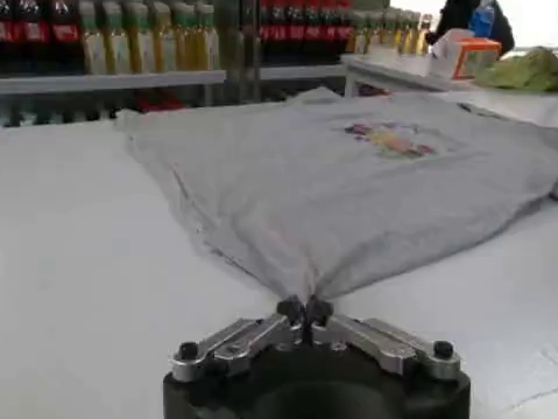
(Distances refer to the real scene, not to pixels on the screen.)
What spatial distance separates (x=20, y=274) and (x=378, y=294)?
230 millimetres

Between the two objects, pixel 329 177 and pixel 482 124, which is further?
pixel 482 124

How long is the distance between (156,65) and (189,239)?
1.12m

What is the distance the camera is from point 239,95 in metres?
1.32

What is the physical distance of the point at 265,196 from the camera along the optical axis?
0.35 meters

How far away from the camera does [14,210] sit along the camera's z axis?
1.042ft

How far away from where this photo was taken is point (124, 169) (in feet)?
1.31

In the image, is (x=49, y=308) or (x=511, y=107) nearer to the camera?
(x=49, y=308)

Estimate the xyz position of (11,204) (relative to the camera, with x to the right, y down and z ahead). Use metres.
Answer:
(-0.228, -0.004, 0.325)

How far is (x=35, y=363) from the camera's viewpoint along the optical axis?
0.618ft

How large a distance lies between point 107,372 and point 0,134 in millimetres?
428

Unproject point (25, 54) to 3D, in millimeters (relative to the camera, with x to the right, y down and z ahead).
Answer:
(-719, -438, 1089)

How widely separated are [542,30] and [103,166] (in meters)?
3.46

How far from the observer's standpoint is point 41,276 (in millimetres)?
246

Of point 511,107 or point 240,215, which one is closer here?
point 240,215

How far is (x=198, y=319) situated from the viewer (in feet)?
0.72

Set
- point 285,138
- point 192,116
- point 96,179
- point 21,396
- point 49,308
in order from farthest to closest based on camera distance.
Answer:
point 192,116, point 285,138, point 96,179, point 49,308, point 21,396

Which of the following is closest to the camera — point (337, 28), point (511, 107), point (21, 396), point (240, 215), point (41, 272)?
point (21, 396)

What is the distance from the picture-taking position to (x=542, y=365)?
7.88 inches

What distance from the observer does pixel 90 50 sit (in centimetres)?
113.8

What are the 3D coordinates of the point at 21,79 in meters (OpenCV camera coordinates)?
(-0.713, -0.358, 1.064)

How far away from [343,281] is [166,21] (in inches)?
47.66

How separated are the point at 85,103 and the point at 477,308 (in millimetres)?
1457
